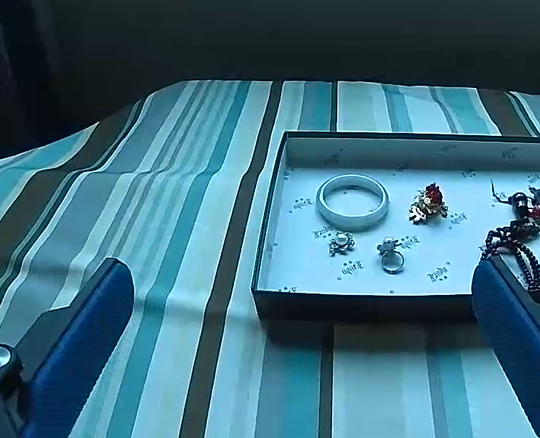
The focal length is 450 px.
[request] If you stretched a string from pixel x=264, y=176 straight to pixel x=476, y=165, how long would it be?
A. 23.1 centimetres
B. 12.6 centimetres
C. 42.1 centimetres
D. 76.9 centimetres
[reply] A
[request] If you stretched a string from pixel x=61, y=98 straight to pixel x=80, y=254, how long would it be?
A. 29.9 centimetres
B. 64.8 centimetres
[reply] B
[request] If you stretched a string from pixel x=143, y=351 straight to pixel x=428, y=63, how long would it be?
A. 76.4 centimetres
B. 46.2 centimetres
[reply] A
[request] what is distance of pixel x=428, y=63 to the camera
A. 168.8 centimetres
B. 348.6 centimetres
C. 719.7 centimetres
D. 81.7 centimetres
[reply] D
